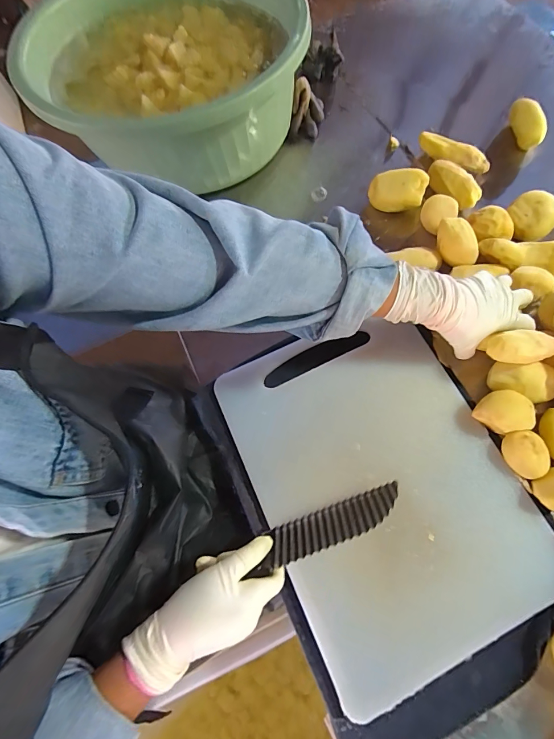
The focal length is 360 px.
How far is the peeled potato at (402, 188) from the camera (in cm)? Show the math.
Opposite edges: (367, 190), (426, 190)
Actual size: about 9.1 cm
Size in pixels = 426 - 367 = 59 px
Distance = focal length * actual size / size in pixels = 360 * 9.1 / 59 = 55.5 cm
